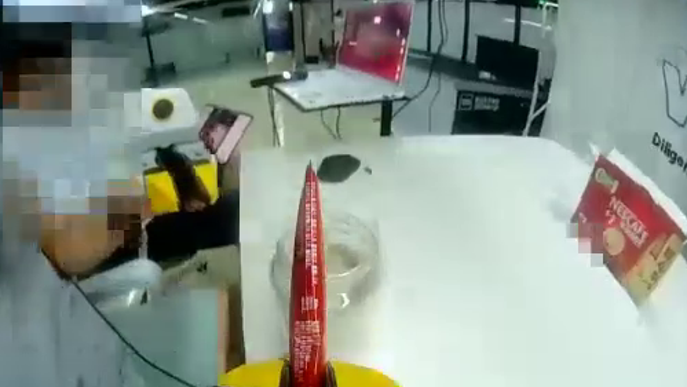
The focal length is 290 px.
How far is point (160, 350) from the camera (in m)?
0.42
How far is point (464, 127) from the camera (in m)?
2.06
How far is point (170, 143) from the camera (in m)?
0.28
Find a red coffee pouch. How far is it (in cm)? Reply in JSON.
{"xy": [306, 322], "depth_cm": 10.4}
